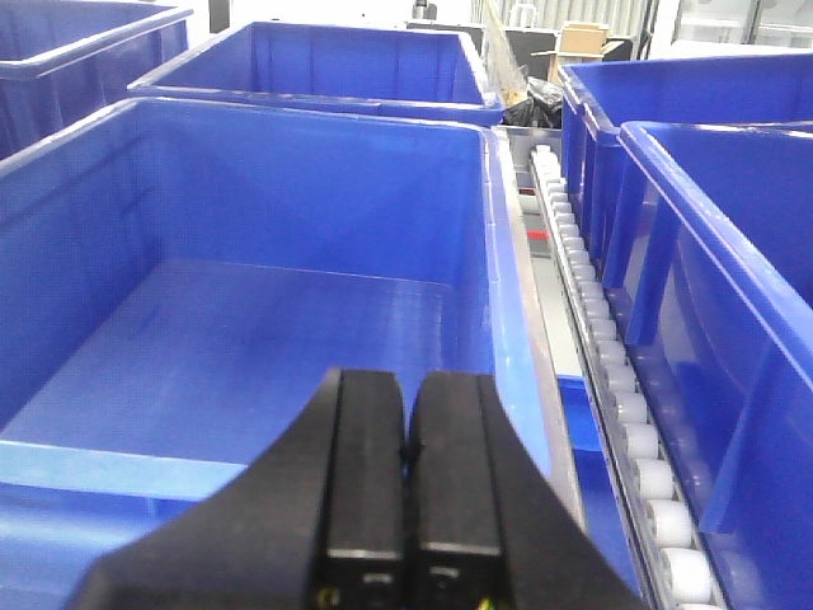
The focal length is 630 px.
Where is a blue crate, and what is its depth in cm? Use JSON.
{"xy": [390, 73], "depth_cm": 101.1}
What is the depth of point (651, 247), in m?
0.496
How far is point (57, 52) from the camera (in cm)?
68.5
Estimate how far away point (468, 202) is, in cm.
57.0
